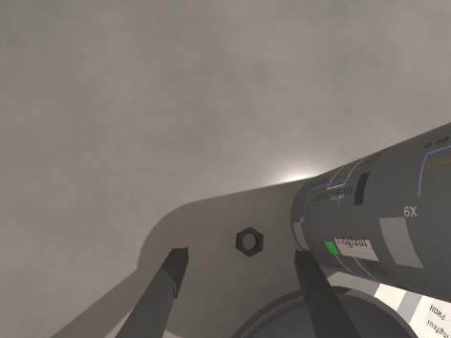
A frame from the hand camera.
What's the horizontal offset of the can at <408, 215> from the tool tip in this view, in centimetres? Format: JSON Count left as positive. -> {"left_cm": -4.3}
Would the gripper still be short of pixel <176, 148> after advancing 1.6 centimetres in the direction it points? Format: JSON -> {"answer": true}
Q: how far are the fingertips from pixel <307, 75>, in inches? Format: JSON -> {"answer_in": 4.5}
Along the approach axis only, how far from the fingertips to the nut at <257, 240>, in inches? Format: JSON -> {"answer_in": 0.5}
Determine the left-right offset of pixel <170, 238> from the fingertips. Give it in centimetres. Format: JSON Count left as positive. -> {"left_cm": 3.5}
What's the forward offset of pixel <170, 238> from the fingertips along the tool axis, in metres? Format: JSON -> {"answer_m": 0.010}
